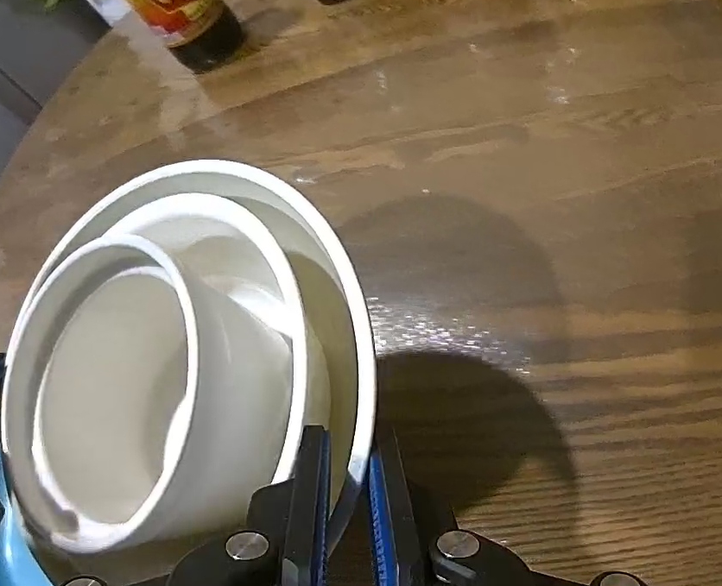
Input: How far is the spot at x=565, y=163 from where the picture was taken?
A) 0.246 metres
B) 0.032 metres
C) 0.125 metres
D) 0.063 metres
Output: A
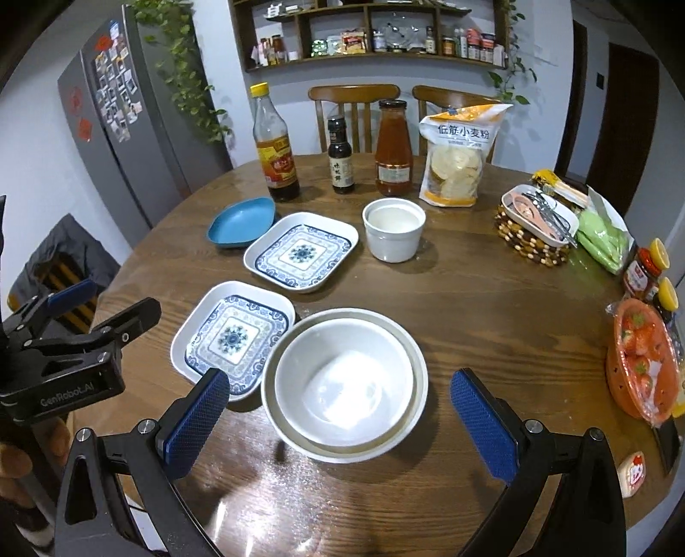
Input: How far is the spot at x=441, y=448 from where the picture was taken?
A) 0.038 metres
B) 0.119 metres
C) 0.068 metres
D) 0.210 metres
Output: D
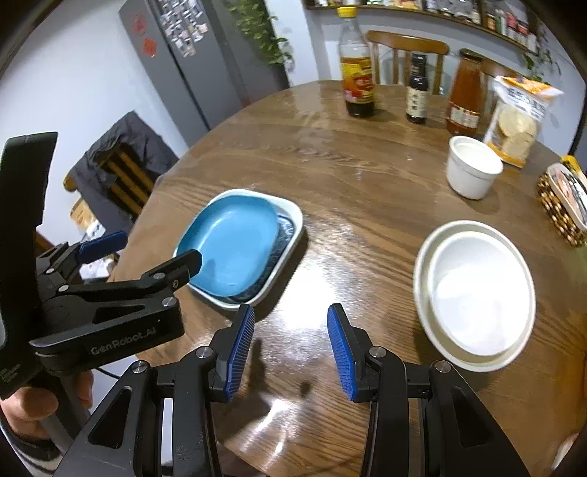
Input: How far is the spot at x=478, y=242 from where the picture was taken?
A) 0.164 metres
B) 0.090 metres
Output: A
